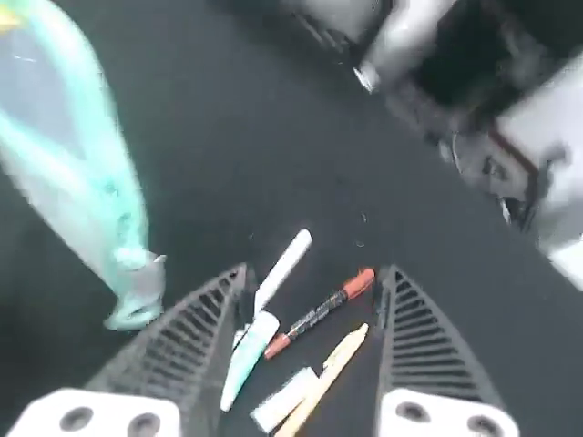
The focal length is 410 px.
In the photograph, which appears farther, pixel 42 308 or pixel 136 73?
pixel 136 73

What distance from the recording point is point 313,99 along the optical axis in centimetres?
48.2

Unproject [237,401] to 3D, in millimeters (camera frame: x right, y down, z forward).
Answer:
(-38, 148, 326)

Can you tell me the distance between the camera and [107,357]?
1.025 feet

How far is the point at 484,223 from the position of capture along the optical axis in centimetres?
47.5

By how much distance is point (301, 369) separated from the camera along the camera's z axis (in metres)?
0.350

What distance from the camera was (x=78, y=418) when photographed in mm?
75

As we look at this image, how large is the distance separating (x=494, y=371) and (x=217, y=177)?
327 millimetres

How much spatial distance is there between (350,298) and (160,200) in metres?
0.197

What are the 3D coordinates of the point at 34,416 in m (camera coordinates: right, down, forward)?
(-0.044, 0.036, 0.072)

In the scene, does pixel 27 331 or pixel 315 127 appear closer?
pixel 27 331

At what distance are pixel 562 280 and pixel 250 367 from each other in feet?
1.221

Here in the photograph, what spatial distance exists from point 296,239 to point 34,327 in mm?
224

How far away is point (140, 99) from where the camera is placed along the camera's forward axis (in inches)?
16.31

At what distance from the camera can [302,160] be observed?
17.30 inches

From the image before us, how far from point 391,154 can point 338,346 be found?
230 millimetres

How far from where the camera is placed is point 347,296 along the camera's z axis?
389 millimetres

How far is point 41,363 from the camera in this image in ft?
0.979

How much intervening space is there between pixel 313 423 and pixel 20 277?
10.11 inches

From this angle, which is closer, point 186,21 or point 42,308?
point 42,308

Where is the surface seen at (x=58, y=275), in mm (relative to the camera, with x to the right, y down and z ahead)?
(-178, 49, 326)
